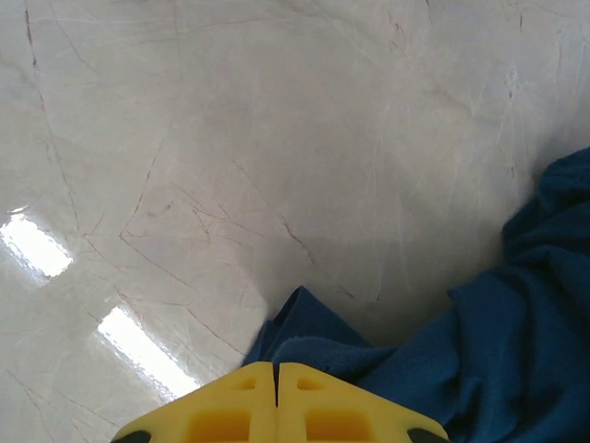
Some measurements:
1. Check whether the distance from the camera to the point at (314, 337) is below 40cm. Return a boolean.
true
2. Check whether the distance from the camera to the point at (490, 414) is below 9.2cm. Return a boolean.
false
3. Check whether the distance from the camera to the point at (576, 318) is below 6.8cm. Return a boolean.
false
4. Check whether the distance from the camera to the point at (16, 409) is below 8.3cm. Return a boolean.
false
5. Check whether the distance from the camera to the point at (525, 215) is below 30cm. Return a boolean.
true
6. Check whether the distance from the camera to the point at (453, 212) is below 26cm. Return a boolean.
true
